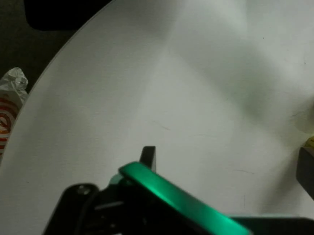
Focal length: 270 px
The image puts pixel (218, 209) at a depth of 382 mm.
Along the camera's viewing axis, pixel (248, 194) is 374 mm out.
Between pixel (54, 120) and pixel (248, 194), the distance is 293 mm.
